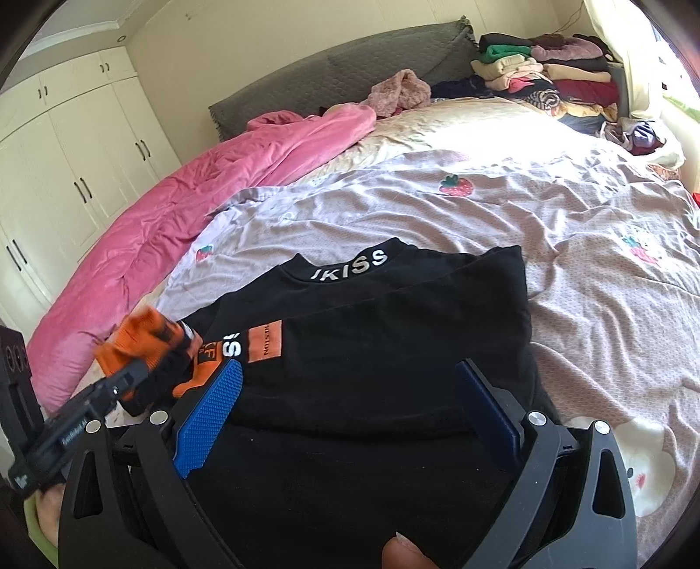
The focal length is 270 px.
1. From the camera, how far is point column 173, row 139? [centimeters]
203.9 cm
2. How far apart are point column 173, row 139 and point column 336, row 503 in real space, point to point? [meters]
3.112 m
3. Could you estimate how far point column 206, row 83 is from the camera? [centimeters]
164.5 cm
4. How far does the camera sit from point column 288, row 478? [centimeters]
15.8 cm
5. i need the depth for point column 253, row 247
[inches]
18.9 in
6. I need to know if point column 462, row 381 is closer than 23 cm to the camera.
yes
